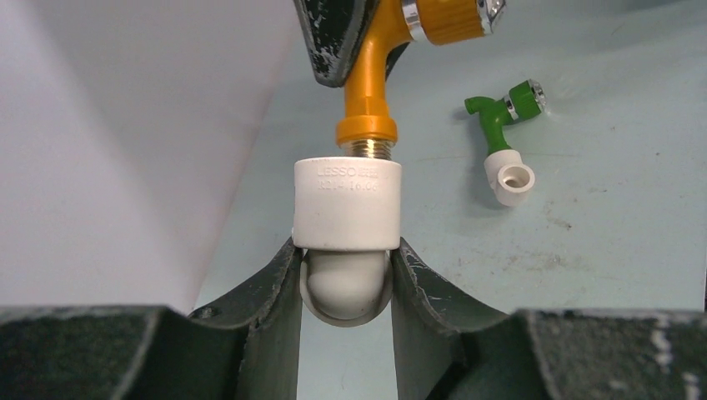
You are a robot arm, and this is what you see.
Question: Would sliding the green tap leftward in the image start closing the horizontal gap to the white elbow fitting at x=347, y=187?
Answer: yes

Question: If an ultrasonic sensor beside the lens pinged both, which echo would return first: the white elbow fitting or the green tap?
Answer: the white elbow fitting

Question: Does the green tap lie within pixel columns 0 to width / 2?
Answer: no

